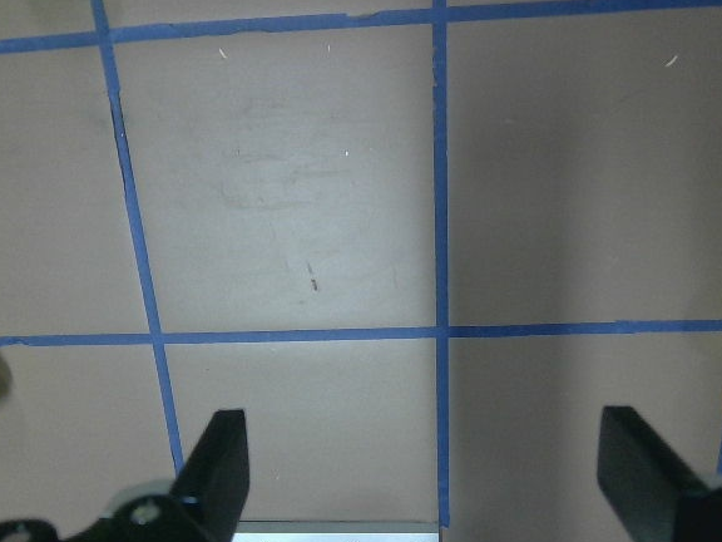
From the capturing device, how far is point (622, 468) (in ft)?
0.417

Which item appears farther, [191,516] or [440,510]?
[440,510]

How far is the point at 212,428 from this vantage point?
132 mm

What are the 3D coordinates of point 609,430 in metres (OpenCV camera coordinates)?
(0.058, 0.037, 0.135)

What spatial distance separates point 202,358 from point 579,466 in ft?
1.114

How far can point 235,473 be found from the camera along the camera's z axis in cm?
13.2

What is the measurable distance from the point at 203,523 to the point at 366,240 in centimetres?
35.6

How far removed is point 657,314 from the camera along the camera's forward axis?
456mm

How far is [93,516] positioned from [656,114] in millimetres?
599

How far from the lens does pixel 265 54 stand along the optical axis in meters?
0.420

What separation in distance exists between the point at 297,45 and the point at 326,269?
0.545 feet

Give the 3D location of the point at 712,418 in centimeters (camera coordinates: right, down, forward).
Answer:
(29.5, 12.4, 48.1)

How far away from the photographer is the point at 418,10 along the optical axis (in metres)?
0.402

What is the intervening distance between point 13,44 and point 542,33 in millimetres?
377

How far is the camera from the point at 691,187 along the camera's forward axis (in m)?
0.424

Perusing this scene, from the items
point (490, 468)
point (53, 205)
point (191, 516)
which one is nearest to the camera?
point (191, 516)

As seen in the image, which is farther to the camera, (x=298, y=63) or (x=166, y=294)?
(x=166, y=294)

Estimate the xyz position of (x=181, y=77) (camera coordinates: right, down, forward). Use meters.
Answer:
(-0.130, -0.140, 0.429)

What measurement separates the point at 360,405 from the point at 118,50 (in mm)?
333

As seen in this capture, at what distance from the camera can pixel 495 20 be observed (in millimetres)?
400

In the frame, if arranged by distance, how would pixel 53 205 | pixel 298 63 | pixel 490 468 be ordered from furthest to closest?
pixel 490 468 → pixel 53 205 → pixel 298 63

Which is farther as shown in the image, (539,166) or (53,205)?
(53,205)

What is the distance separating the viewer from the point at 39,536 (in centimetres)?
9.4
